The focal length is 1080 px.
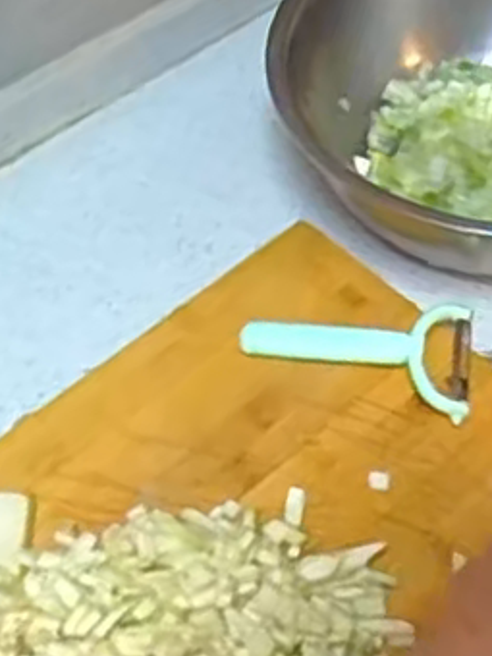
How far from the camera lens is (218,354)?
1.931ft

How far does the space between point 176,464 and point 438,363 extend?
0.146 m

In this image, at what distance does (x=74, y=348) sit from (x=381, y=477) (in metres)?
0.196

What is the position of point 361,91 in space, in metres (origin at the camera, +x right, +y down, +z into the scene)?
(0.077, -0.156, 0.701)

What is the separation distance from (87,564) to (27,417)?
12.1 cm

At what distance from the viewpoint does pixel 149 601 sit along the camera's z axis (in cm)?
47.2

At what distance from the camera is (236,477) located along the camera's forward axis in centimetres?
54.8

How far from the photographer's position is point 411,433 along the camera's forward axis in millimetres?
556

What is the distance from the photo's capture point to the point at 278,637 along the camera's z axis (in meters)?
0.478

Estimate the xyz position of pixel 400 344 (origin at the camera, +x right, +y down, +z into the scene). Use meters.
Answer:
(0.081, 0.008, 0.569)

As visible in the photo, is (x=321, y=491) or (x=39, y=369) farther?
(x=39, y=369)

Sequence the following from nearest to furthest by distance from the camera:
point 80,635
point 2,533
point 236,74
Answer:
point 80,635
point 2,533
point 236,74

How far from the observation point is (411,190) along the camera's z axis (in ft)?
2.186

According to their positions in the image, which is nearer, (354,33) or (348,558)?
(348,558)

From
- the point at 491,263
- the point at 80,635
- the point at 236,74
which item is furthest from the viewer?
the point at 236,74

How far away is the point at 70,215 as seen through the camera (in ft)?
2.269

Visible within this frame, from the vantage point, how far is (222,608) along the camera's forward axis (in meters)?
0.476

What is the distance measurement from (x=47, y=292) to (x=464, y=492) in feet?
0.899

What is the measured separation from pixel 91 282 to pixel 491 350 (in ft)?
0.785

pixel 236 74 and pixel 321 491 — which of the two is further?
pixel 236 74

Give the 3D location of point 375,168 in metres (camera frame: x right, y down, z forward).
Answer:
(0.083, -0.102, 0.686)

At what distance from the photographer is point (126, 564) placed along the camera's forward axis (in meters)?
0.489

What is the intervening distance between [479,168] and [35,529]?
33.0 centimetres
